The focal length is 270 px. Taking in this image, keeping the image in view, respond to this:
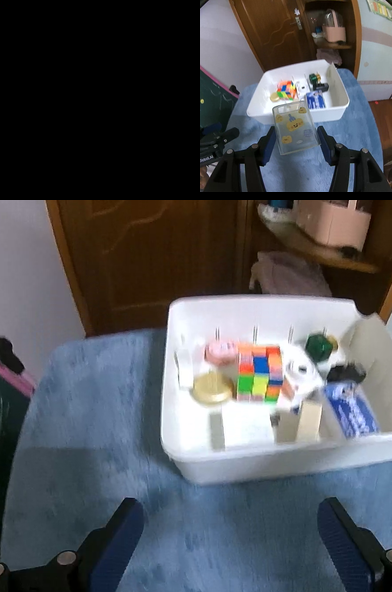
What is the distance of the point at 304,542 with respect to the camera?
229mm

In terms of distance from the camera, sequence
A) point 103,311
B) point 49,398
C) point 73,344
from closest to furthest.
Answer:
point 49,398 → point 73,344 → point 103,311

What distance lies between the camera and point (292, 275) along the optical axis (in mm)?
930

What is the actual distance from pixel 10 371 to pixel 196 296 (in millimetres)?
1021

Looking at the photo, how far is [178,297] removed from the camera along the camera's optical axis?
132.5 centimetres

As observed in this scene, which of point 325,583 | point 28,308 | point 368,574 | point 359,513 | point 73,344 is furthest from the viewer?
point 28,308

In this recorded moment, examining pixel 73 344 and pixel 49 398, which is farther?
pixel 73 344

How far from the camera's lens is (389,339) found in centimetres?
30.4

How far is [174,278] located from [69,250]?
545mm

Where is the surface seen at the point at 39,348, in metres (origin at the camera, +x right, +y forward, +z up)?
(-0.652, 0.996, 0.215)

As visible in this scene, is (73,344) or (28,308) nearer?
(73,344)

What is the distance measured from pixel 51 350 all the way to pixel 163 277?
61.6 centimetres

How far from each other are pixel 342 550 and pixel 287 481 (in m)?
0.210

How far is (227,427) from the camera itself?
0.288m

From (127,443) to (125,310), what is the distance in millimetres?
1204

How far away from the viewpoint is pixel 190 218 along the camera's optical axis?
1002mm

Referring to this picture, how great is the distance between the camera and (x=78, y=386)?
38.8 centimetres

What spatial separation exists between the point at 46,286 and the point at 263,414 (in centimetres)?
114.1

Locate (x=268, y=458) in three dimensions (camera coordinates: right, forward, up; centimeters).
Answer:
(6.3, 22.8, -5.4)

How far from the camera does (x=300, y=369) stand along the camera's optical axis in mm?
347

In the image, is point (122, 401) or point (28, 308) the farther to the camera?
point (28, 308)

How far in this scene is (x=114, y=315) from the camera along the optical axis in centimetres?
138.4

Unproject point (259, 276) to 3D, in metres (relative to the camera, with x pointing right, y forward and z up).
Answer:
(0.237, 0.986, 0.480)
